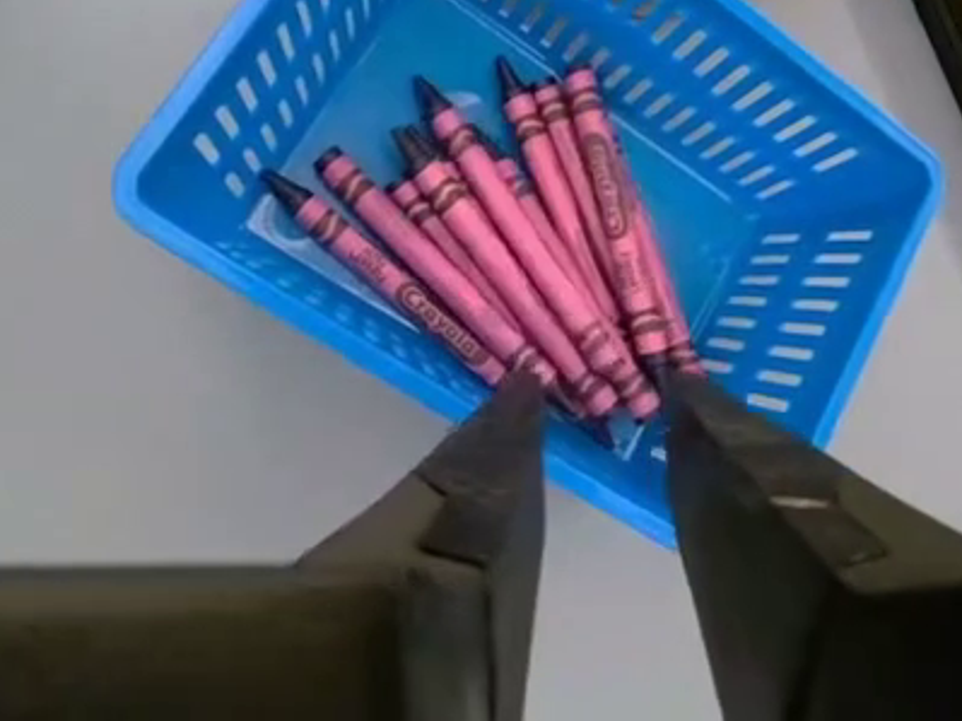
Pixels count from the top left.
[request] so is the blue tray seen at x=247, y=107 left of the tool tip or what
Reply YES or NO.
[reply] YES
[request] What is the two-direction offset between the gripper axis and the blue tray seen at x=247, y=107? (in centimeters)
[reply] left by 7.0 cm, then up by 3.3 cm
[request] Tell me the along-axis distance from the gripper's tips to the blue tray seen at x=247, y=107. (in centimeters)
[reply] 6.9 cm
